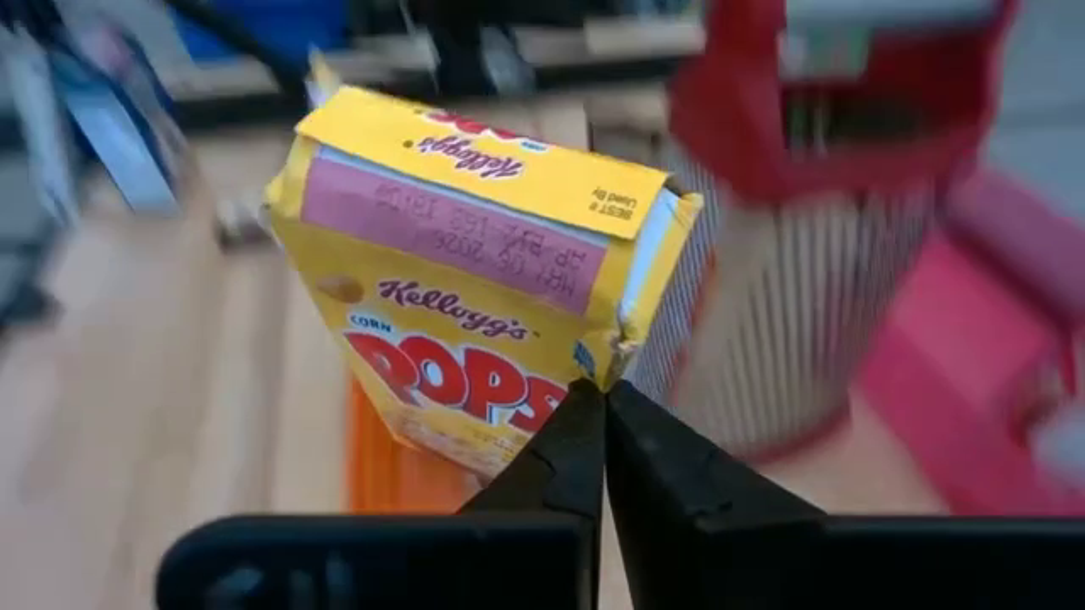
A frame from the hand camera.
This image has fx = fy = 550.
Q: Jaw opening for the yellow cereal box at pixel (484, 243) in meters? Leave out the unit.
A: 0.080
